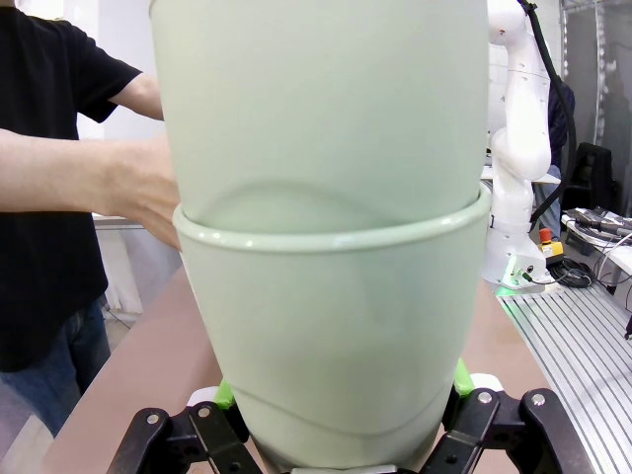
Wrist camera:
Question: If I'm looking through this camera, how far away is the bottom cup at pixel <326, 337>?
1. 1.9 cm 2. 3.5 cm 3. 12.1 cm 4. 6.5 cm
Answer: 4

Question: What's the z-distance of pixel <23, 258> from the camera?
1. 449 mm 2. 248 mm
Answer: 1

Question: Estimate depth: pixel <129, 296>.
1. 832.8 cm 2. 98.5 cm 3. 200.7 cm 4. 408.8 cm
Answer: 3

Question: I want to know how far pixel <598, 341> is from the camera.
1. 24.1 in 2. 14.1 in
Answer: 1

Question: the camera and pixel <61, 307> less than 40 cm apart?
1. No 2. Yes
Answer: 1

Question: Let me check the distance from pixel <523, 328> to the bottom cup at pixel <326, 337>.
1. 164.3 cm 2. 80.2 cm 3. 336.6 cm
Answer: 2

